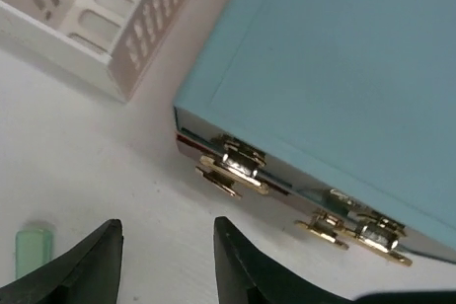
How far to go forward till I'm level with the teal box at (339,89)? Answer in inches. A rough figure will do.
2 inches
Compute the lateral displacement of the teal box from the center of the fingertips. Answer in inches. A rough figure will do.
Right: 3 inches
